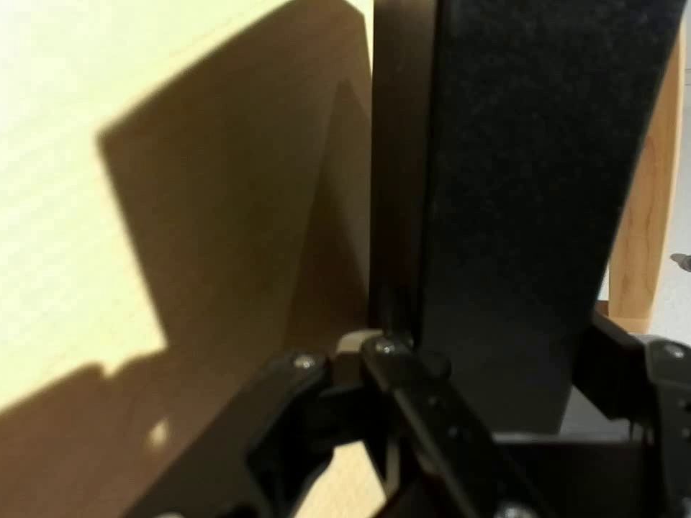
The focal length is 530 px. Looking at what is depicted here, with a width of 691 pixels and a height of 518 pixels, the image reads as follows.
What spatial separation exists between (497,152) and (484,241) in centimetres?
2.2

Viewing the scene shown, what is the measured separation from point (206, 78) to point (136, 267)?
0.072m

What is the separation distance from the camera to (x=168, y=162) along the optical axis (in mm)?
191

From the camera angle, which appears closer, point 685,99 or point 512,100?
point 512,100

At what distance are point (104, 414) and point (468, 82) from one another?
162mm

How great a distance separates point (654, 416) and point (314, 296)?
188 mm

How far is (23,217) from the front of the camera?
0.516 feet

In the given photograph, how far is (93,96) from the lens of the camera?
0.167 meters

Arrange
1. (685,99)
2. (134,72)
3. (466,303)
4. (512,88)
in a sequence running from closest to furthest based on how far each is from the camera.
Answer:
(512,88) → (466,303) → (134,72) → (685,99)

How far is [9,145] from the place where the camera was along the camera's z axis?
5.98 inches

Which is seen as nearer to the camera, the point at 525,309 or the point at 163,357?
the point at 525,309

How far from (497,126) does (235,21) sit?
0.137 m

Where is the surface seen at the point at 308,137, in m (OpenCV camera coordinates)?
(-0.017, -0.056, 0.244)

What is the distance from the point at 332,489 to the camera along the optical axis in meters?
0.305

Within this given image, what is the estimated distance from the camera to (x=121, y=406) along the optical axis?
0.191 meters

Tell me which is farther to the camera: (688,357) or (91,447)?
(91,447)

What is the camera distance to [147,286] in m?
0.191

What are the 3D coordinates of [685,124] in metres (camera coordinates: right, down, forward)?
(1.012, -0.402, 1.512)

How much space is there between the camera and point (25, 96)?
153 mm

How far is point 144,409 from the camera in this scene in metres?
0.198

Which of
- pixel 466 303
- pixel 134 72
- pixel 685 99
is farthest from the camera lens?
pixel 685 99

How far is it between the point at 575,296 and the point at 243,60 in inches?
6.01

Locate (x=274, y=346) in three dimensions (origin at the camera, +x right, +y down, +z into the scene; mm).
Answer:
(-33, 41, 248)
